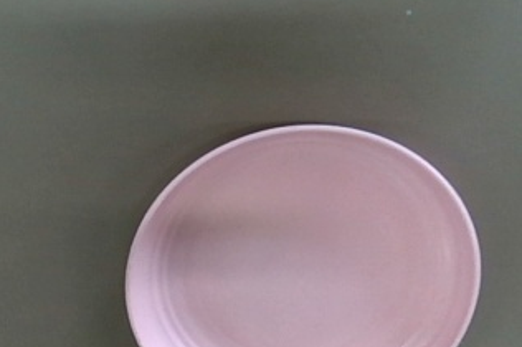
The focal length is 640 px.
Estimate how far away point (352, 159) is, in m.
0.34
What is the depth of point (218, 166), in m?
0.34
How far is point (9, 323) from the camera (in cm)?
40.0
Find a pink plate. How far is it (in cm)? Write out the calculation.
Location: (304, 265)
Edge pixels: (126, 278), (479, 278)
Size in the image = 479 - 126 = 353 px
Physical size ≈ 19.8 cm
Depth = focal length · physical size / size in the image = 640 · 19.8 / 353 = 35.9 cm
